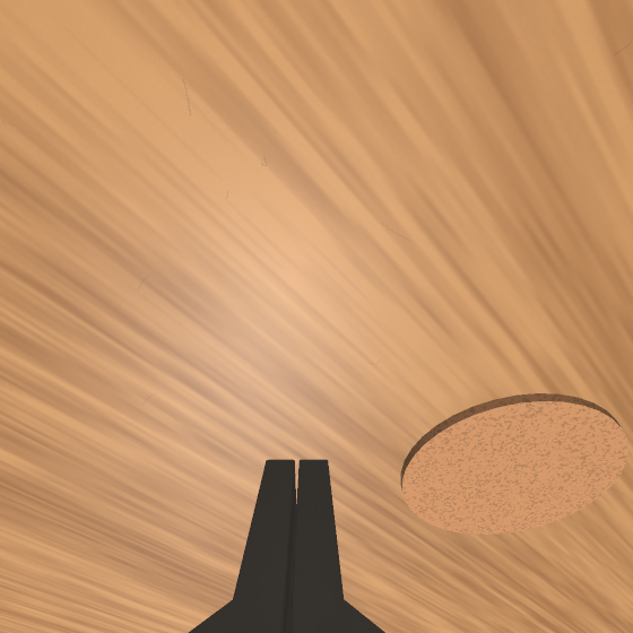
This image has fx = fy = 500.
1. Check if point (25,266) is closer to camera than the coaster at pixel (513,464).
Yes
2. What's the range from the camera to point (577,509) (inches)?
Approx. 9.2 inches
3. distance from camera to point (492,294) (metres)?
Approx. 0.161 metres
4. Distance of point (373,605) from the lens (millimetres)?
Approx. 300 millimetres
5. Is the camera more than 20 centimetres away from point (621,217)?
No
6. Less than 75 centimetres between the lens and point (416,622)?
Yes
